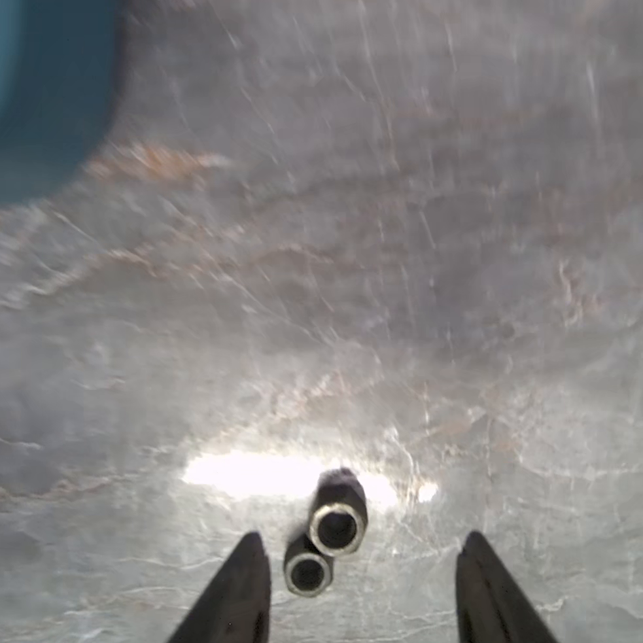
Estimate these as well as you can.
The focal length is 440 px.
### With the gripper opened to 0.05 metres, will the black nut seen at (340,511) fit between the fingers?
yes

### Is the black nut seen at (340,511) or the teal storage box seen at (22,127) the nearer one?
the teal storage box

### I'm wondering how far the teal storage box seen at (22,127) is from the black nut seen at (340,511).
14.5 centimetres

